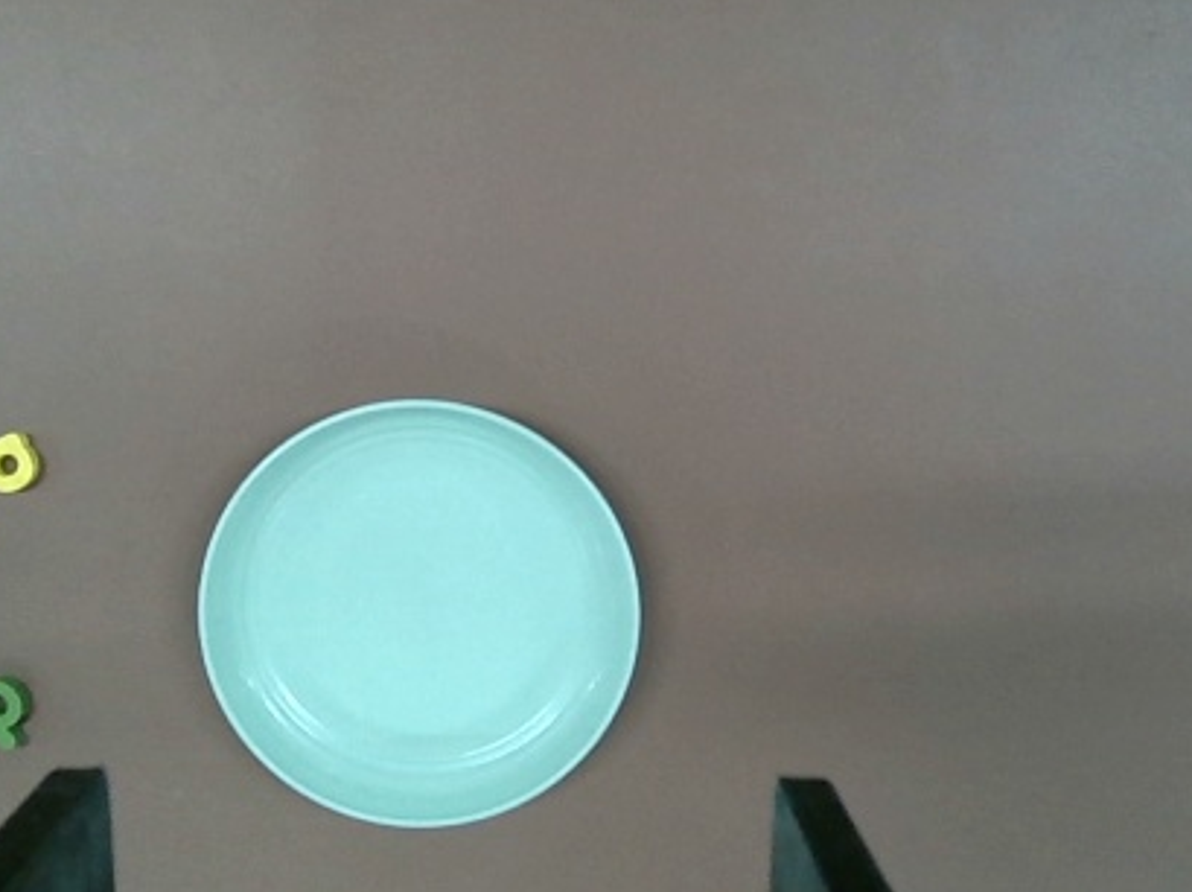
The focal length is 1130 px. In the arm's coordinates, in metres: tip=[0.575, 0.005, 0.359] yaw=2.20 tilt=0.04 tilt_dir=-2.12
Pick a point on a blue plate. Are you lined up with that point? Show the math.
Blue plate: at (418, 575)
Where the gripper would land: (506, 460)
Offset right in the image ≈ -0.042 m
Offset up in the image ≈ -0.054 m
Image right, in the arm's axes = (cos(yaw), sin(yaw)) = (cos(2.20), sin(2.20)) = (-0.589, 0.808)
Image up, in the arm's axes = (-sin(yaw), cos(yaw)) = (-0.808, -0.589)
Move = offset right · image right + offset up · image up = -0.042 · (-0.589, 0.808) + (-0.054) · (-0.808, -0.589) = (0.068, -0.002) m
Target = tip + move = (0.575, 0.005) + (0.068, -0.002) = (0.643, 0.003) m
Length of the move = √(0.068² + (-0.002)²) = 0.068 m
Lined up (within 0.02 m)? 0.068 ≥ 0.02, so no
